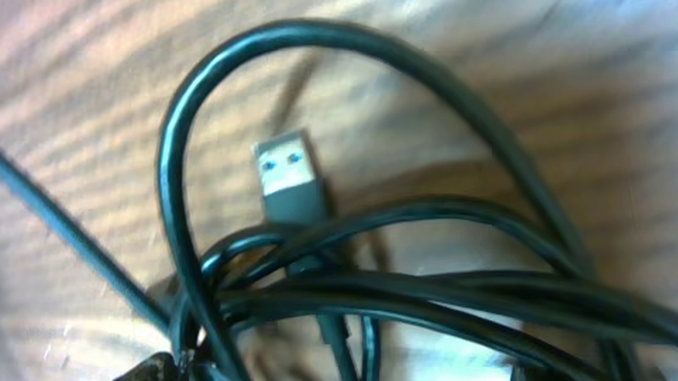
Between the point at (623, 295) and the point at (72, 247), the one closer to the camera is the point at (623, 295).
The depth at the point at (327, 14) is 10.1 cm.
The distance of the point at (623, 295) from the point at (217, 205) is about 9.7 cm.
